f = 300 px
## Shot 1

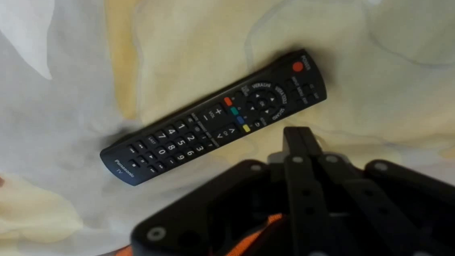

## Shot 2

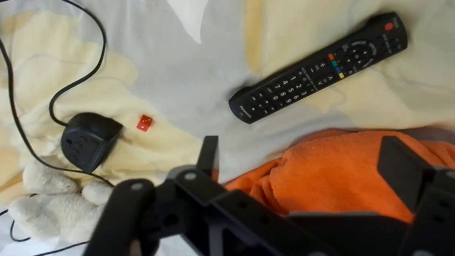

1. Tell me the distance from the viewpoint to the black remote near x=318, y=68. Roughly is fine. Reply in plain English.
Seen from the camera, the black remote near x=318, y=68 lies at a depth of 334 mm.
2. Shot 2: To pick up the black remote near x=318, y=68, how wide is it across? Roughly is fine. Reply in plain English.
Width-wise, the black remote near x=318, y=68 comes in at 43 mm.
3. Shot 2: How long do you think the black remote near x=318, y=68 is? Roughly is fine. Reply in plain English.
Measured along its longest side, the black remote near x=318, y=68 is about 210 mm.
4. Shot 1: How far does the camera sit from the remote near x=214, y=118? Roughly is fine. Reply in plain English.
The z-distance from the camera to the remote near x=214, y=118 is 252 mm.
